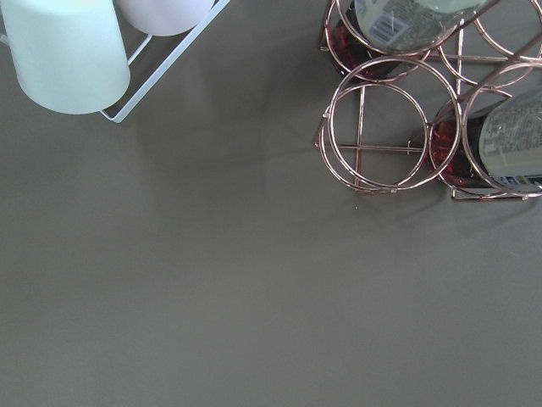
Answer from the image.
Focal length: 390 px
From pixel (506, 202), how far is pixel (506, 354)?
Options: 22.8 centimetres | 14.2 centimetres

14.2 centimetres

In this picture, how far from the camera is pixel (506, 202)?
Options: 36.7 centimetres | 17.5 centimetres

36.7 centimetres

is pixel (4, 153) closer than 20 centimetres to the camera
Options: Yes | No

No

At what distance from the camera does pixel (15, 12) appear?
Options: 31.3 centimetres | 21.6 centimetres

21.6 centimetres

Need depth of pixel (506, 354) from the camera.
Options: 61.5 centimetres | 21.9 centimetres | 36.7 centimetres | 103.2 centimetres

36.7 centimetres

